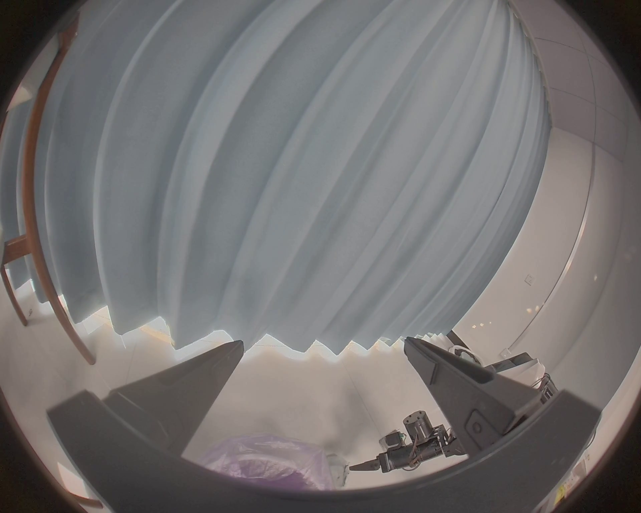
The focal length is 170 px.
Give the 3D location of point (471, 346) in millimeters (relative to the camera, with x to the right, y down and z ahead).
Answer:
(1375, 824, 1169)

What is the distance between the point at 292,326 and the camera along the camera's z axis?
0.569 m

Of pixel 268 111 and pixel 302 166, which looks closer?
pixel 268 111

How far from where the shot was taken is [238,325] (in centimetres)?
44.8

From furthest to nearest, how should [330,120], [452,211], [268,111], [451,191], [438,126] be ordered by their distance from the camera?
[452,211], [451,191], [438,126], [330,120], [268,111]

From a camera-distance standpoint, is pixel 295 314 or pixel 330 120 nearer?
pixel 330 120

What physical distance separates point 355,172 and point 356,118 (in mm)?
127

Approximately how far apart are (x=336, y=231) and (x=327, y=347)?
50.2cm

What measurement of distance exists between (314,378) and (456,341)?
1.538 metres

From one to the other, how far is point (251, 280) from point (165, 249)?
202 millimetres

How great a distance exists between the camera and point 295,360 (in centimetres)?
61.5

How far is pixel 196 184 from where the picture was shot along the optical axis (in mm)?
231

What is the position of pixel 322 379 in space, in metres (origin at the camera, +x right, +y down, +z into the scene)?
(0.001, 0.474, 0.581)

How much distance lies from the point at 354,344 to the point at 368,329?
0.164 m

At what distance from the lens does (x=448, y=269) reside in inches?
27.77

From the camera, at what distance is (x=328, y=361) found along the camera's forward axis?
26.41 inches

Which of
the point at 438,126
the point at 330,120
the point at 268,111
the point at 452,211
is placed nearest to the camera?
the point at 268,111

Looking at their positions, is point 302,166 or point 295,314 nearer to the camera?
point 302,166

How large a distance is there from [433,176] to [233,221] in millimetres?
544

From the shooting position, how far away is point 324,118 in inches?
11.09

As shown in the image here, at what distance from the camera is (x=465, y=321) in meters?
1.283

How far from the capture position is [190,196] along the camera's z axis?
237mm

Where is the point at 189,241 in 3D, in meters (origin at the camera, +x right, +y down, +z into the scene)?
(-0.252, -0.028, 0.281)
